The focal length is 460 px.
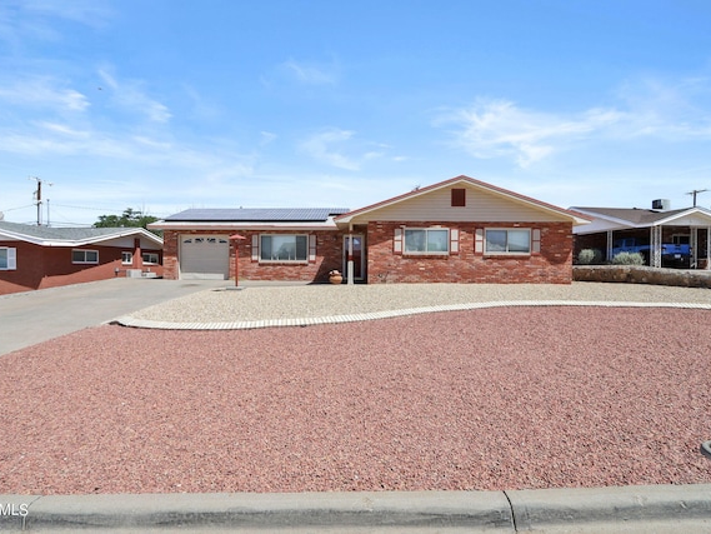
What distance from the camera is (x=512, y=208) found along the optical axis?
1804 centimetres

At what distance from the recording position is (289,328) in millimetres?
8590

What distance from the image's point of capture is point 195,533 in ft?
9.24

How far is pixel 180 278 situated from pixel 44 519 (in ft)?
66.1

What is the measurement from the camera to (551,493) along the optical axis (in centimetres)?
308

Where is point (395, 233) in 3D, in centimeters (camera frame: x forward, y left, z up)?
(1800, -153, 130)

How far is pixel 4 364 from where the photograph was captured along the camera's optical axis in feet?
20.8

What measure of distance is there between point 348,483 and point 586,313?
7897mm

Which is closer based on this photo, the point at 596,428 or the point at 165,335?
the point at 596,428

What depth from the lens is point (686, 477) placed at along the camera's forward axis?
3.31 metres

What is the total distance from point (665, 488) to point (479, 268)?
15.3 m

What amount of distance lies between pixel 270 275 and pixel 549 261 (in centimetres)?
1180

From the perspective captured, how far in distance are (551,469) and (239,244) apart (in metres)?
19.4

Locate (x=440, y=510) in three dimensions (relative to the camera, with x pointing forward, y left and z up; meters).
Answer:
(2.93, -0.53, -1.53)

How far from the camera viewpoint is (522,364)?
6.09 m

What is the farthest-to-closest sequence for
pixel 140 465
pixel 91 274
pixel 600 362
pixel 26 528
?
1. pixel 91 274
2. pixel 600 362
3. pixel 140 465
4. pixel 26 528

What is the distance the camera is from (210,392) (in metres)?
5.10

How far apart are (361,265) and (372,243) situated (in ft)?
11.1

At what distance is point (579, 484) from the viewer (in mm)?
3209

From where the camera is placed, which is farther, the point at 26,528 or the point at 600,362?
the point at 600,362

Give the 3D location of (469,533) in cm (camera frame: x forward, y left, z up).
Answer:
(288, -70, -164)

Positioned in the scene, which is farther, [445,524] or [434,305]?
[434,305]

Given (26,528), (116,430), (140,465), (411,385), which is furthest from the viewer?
(411,385)
